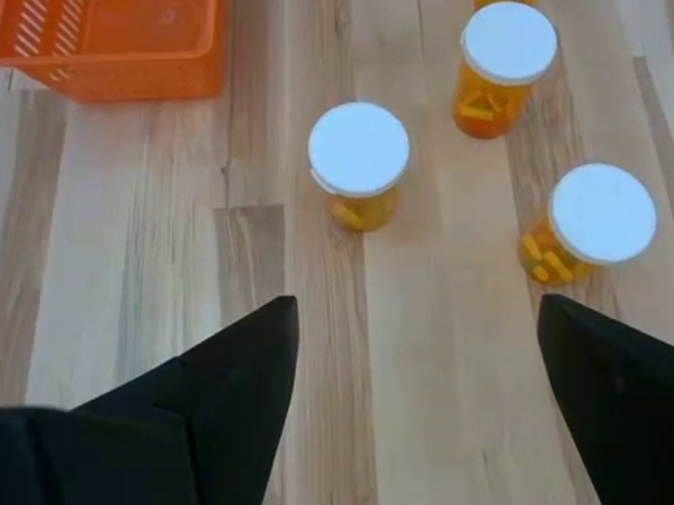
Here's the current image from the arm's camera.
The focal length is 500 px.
1. Tell me how far the end effector's fingertips are from the orange basket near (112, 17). Answer in mm. Answer in JSON.
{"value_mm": 318}
2. camera view, up or down, to get the fingers pointed at the stray bottle near (507, 37)
Answer in JSON.
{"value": "up"}
3. Does the hand's line of travel pass the round white cap near (603, 212) at a distance of 40 mm or less? Answer in JSON.
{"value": false}
4. Along the gripper's pointing direction, how far is the fingertip plane from the stray bottle near (507, 37)? Answer in mm. Answer in JSON.
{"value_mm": 163}
5. lateral offset of the stray bottle near (507, 37) from the gripper fingers? Answer in mm. Answer in JSON. Positive means right.
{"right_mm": 51}
